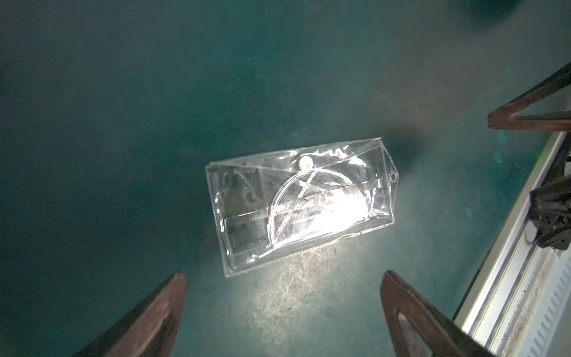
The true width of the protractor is 5.9 centimeters.
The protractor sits 18.8 centimeters from the camera.
